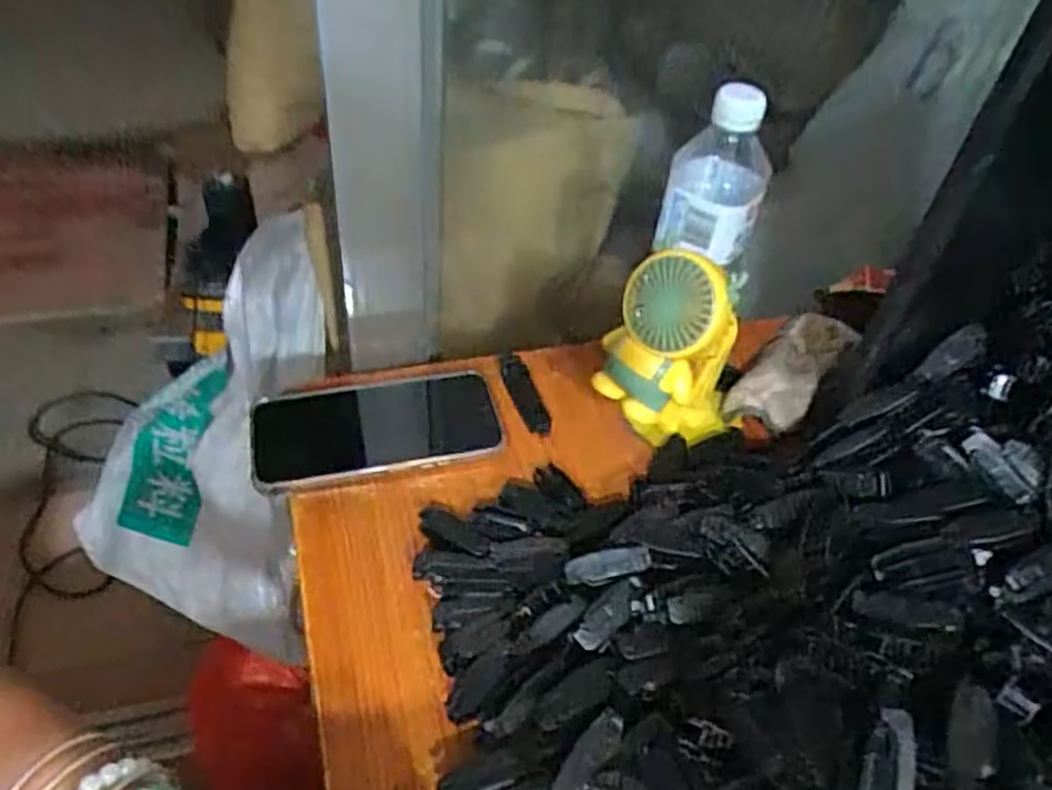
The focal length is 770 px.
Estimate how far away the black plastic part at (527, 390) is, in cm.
56.0
